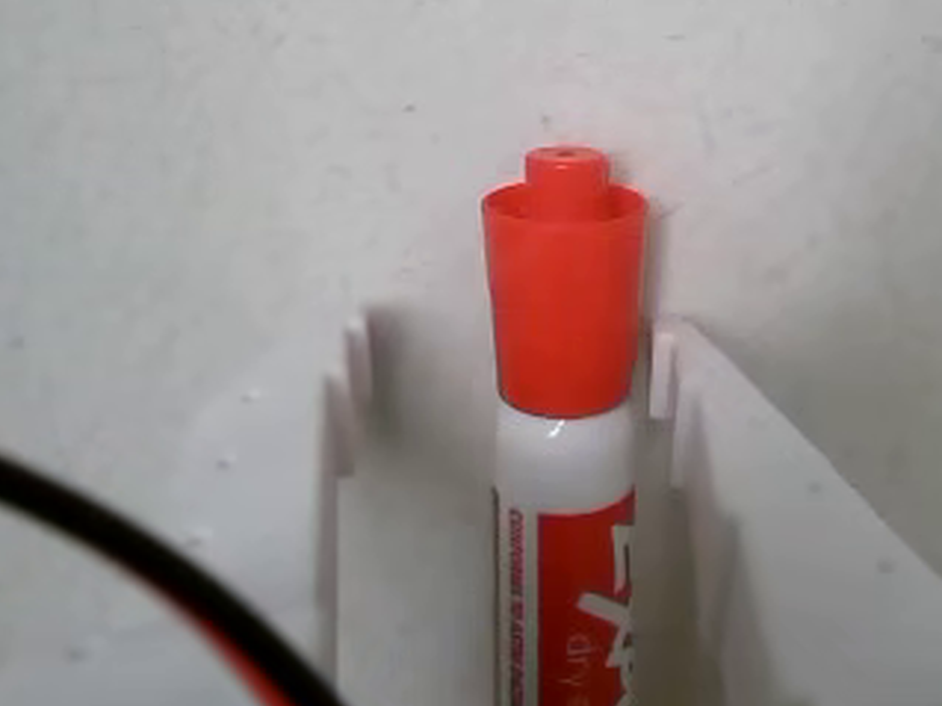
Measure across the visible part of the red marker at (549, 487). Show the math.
Real span ~ 1.7 cm
Endpoints: (494, 487), (633, 487)
Apparent span = 633 - 494 = 139 px
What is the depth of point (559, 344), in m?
0.117
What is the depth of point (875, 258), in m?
0.124
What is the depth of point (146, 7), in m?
0.122
